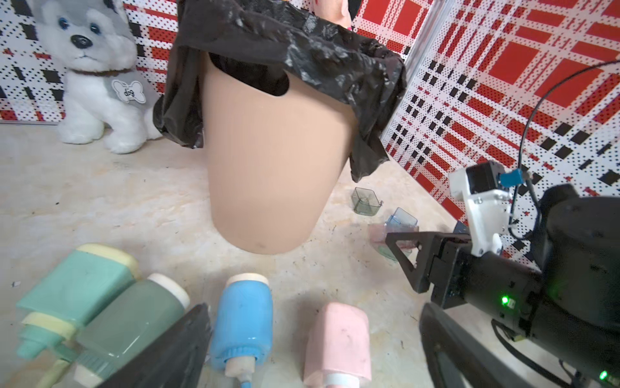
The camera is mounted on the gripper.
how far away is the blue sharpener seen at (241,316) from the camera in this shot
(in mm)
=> Its depth is about 210 millimeters.
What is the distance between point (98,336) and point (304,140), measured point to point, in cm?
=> ~22.9 centimeters
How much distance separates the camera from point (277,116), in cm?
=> About 19.7 centimeters.
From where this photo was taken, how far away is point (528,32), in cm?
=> Around 49.8 centimeters.
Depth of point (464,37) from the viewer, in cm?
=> That's 60.7 centimeters.
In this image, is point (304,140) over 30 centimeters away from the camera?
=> No
